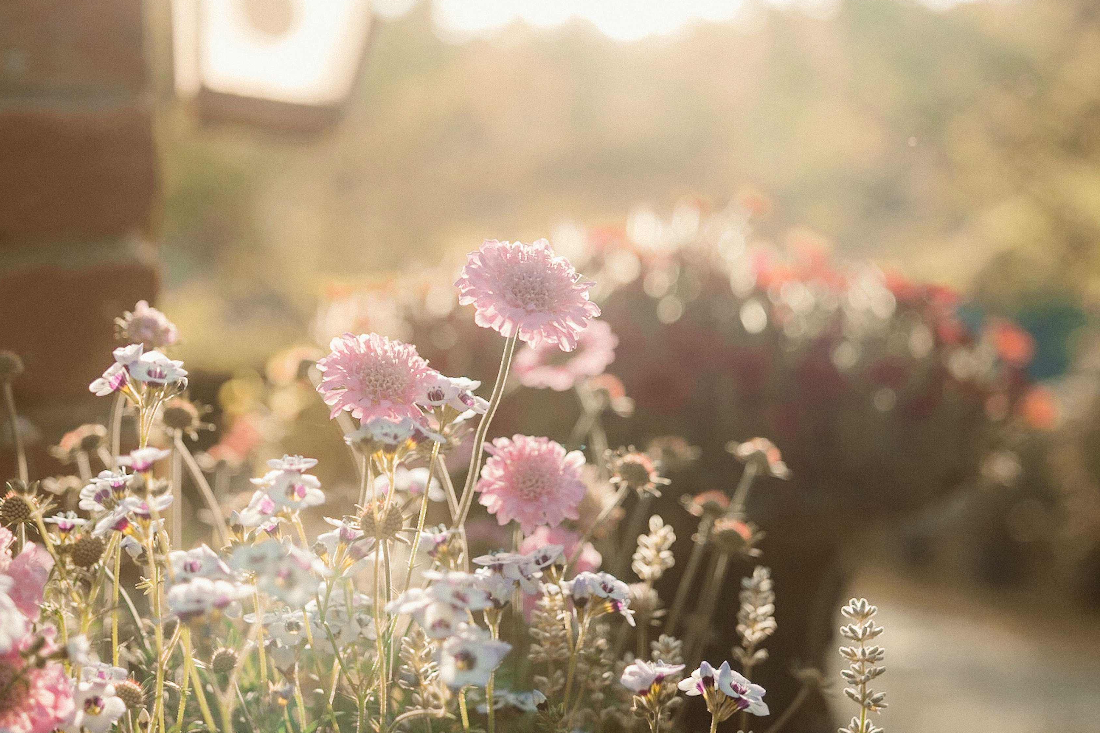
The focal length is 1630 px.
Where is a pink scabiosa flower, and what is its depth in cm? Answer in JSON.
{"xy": [527, 294], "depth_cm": 63.4}
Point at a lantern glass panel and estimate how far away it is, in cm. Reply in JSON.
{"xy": [272, 5], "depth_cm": 124.4}
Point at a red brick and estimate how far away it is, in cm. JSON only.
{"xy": [47, 24], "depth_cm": 86.0}
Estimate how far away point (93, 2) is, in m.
0.863
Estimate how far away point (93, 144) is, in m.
0.867
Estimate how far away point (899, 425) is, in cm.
149.6
